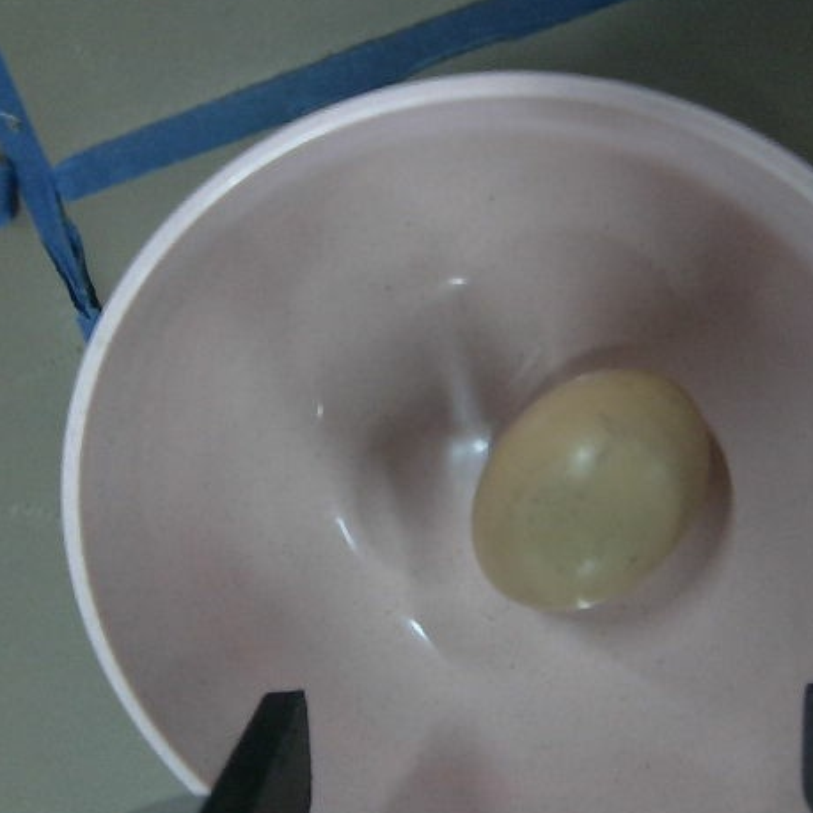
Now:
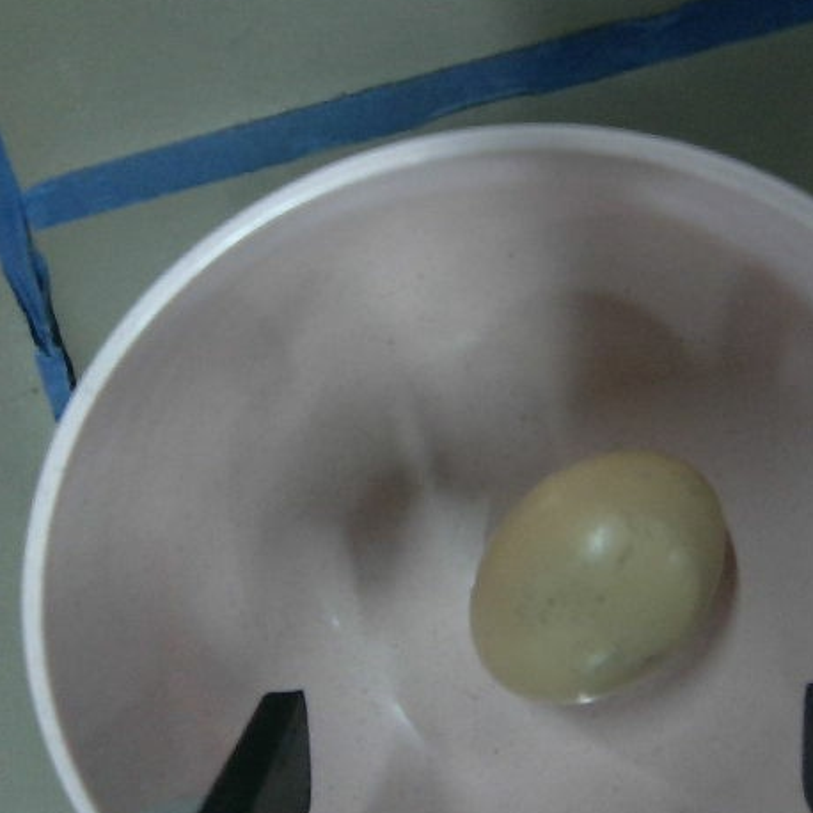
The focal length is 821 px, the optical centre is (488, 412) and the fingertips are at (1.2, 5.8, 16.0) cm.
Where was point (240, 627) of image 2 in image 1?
[272, 558]
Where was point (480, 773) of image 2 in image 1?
[497, 686]
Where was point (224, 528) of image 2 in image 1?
[248, 466]
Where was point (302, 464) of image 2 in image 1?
[318, 402]
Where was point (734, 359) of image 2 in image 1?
[712, 285]
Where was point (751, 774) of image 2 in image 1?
[745, 682]
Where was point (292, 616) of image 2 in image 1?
[318, 547]
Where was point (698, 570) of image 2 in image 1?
[680, 477]
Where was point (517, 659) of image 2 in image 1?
[519, 572]
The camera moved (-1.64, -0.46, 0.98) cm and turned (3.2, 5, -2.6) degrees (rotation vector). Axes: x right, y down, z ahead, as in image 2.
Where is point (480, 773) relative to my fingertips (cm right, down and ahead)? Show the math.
Same point in image 1: (497, 686)
Lens distortion: small
Without the rotation = (497, 686) rotated by (-3.2, -5, 2.6) degrees = (411, 738)
Disparity in x = 411 - 480 = -69 px
Pixels from centre = 411 - 488 = -77 px
Depth = (focal length · move right - pixels from centre · move ahead) / disparity = (821 · (-1.64) - (-77) · 0.98) / (-69) = (-1346.44 - (-75.46)) / (-69) = -1270.98 / (-69) = 18.4 cm
Right of the camera = (x - centre x) · depth / focal length = (480 - 488) · 18.4 / 821 = -0.2 cm
Down from the camera = (y - centre y) · depth / focal length = (773 - 412) · 18.4 / 821 = 8.1 cm
From the fingertips = (right, down, depth) - fingertips = (-0.2, 8.1, 18.4) - (1.2, 5.8, 16.0) = (-1.4, 2.3, 2.4) cm
Between the fingers? no
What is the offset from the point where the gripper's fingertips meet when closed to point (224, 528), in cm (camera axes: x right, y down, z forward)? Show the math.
Same point in image 1: (248, 466)
Lens distortion: small
Without the rotation = (248, 466) rotated by (-3.2, -5, 2.6) degrees = (163, 502)
Disparity in x = 163 - 224 = -61 px
Pixels from centre = 163 - 488 = -325 px
Depth = (focal length · move right - pixels from centre · move ahead) / disparity = (821 · (-1.64) - (-325) · 0.98) / (-61) = (-1346.44 - (-318.5)) / (-61) = -1027.94 / (-61) = 16.9 cm
Right of the camera = (x - centre x) · depth / focal length = (224 - 488) · 16.9 / 821 = -5.4 cm
Down from the camera = (y - centre y) · depth / focal length = (528 - 412) · 16.9 / 821 = 2.4 cm
From the fingertips = (right, down, depth) - fingertips = (-5.4, 2.4, 16.9) - (1.2, 5.8, 16.0) = (-6.6, -3.4, 0.9) cm
Between the fingers? no
